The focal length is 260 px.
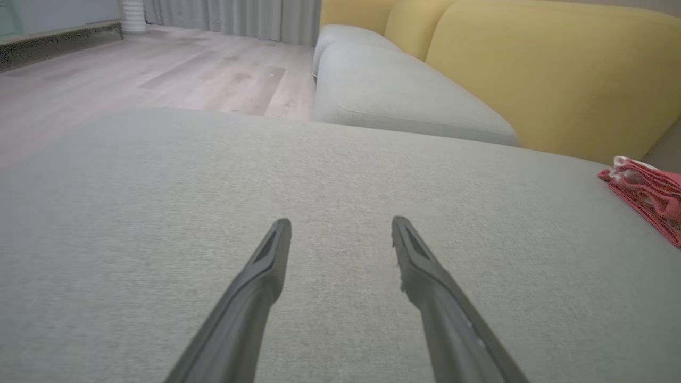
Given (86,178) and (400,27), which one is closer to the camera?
(86,178)

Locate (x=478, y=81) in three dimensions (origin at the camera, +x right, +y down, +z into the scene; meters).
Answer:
(0.543, -0.478, 1.007)

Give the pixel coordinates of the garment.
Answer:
[646,193]

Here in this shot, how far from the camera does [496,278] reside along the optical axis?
0.223m

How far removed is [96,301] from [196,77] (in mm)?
1950

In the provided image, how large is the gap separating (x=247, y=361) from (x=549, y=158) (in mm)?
590

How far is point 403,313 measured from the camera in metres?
0.190

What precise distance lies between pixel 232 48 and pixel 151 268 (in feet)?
10.018

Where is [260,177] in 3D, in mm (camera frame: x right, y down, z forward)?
(-87, -28, 282)

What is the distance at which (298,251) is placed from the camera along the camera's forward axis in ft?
0.701

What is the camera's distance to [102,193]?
23.5 centimetres

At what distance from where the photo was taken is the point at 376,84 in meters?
0.759

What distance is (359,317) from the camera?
7.18 inches

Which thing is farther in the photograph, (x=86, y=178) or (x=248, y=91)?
(x=248, y=91)

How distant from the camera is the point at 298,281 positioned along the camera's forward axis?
0.195 m

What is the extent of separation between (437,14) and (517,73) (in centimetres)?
93.5

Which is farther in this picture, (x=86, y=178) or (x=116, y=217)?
(x=86, y=178)

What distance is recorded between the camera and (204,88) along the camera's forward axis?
5.096 feet
